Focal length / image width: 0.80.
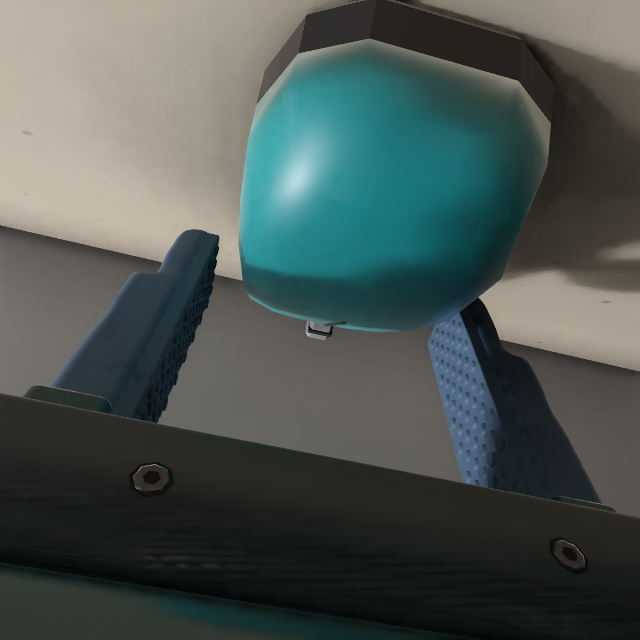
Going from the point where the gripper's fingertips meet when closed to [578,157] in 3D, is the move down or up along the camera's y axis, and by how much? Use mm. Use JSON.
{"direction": "up", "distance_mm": 26}

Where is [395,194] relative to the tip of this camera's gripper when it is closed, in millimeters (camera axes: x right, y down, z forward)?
(9, -11, -73)

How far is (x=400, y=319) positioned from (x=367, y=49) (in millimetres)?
55

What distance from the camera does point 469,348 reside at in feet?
0.419

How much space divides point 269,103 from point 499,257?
0.048 meters

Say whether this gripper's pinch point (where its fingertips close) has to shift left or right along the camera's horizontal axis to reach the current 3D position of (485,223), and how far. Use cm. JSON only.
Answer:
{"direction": "right", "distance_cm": 2.4}

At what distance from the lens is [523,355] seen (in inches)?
10.52

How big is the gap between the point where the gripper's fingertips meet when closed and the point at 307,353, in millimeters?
97

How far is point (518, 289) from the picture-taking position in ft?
0.627

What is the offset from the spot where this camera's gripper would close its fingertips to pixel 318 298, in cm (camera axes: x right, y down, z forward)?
(-0.3, 0.4, -4.3)

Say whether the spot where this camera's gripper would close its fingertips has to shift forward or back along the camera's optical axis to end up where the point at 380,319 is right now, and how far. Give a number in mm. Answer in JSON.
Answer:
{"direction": "back", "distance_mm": 38}

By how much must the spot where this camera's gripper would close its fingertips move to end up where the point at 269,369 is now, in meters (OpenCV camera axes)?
(-0.026, 0.031, 0.088)

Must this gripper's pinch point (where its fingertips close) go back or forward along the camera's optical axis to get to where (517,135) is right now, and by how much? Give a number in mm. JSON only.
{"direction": "back", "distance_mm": 73}

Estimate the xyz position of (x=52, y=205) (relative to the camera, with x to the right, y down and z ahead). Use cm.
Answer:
(-9.9, -4.3, 19.3)

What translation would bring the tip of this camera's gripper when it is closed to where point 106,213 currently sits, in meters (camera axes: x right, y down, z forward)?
(-0.081, -0.031, 0.039)

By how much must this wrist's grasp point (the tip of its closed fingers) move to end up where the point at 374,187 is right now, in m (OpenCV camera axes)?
(0.006, -0.012, -0.073)

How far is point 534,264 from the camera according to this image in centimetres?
16.7

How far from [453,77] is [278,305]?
0.214 ft

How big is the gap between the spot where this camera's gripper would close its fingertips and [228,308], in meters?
0.101

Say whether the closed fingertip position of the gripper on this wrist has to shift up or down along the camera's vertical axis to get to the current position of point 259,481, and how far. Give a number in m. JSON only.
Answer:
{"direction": "down", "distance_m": 0.027}
